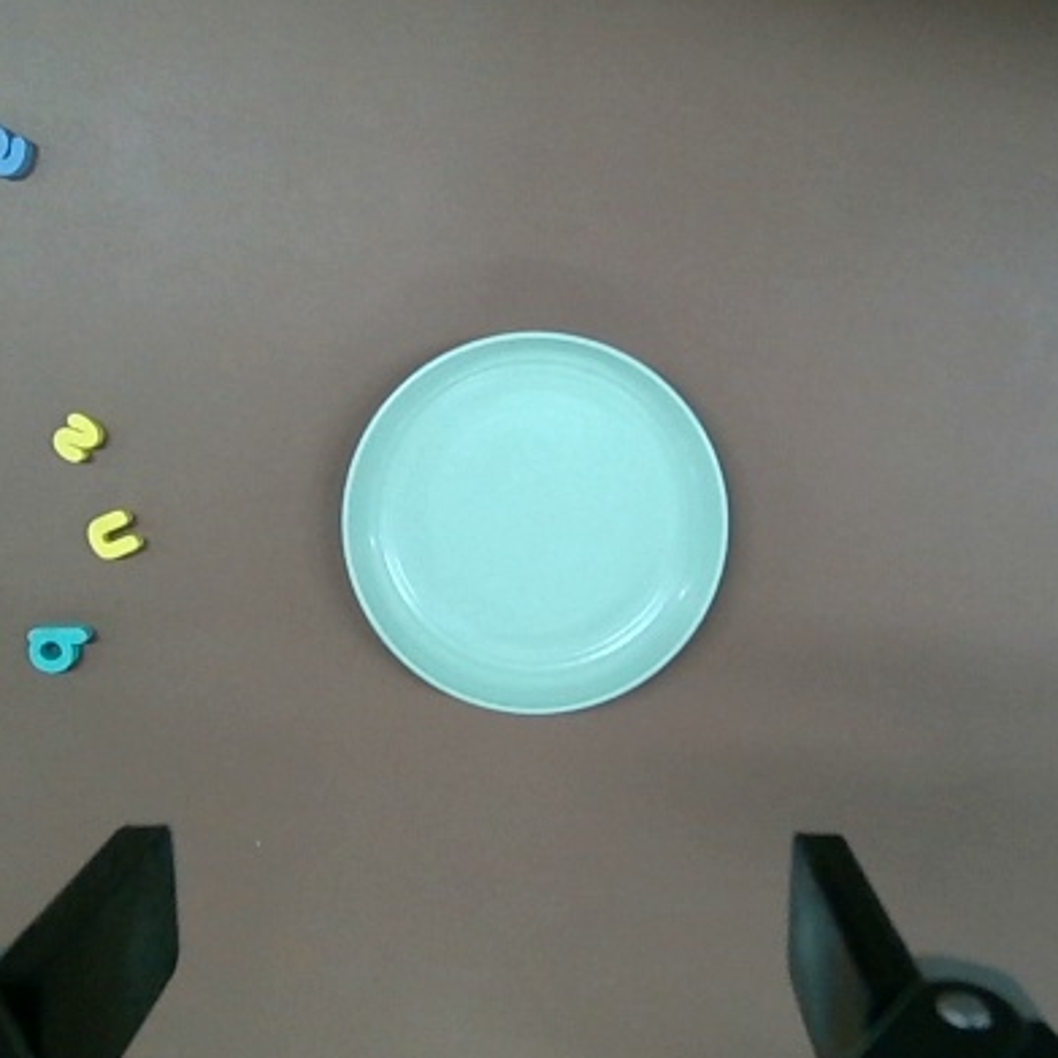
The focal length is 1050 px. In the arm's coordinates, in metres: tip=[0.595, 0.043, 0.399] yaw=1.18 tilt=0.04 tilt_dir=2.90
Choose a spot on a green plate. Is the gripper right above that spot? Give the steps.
Green plate: pixel (534, 491)
Going straight down, the gripper lands at: (538, 530)
Offset right in the picture ≈ -0.002 m
Offset up in the picture ≈ 0.021 m
Picture right, in the arm's axes = (cos(yaw), sin(yaw)) = (cos(1.18), sin(1.18)) = (0.381, 0.925)
Picture up, in the arm's axes = (-sin(yaw), cos(yaw)) = (-0.925, 0.381)
Move = offset right · picture right + offset up · picture up = -0.002 · (0.381, 0.925) + 0.021 · (-0.925, 0.381) = (-0.020, 0.006) m
Goal = tip + move = (0.595, 0.043) + (-0.020, 0.006) = (0.575, 0.049) m
Length of the move = √((-0.020)² + 0.006²) = 0.021 m
Lined up (within 0.02 m)? 0.021 ≥ 0.02, so no
